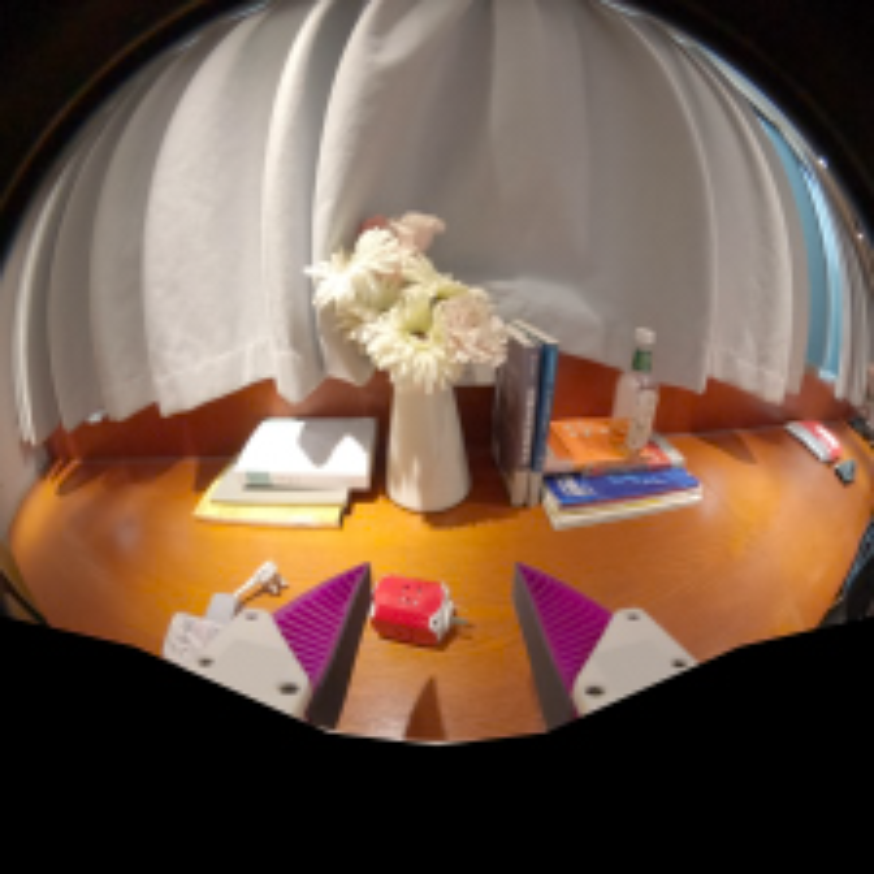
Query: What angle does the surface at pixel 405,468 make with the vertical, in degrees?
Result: 14
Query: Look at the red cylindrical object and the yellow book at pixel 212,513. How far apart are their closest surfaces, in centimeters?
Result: 16.0
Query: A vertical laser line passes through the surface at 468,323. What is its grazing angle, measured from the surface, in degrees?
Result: 40
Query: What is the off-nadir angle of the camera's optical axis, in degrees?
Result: 61
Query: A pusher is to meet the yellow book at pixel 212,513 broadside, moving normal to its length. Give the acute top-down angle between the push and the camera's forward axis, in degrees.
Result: 1
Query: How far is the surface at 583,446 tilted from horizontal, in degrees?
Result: 1
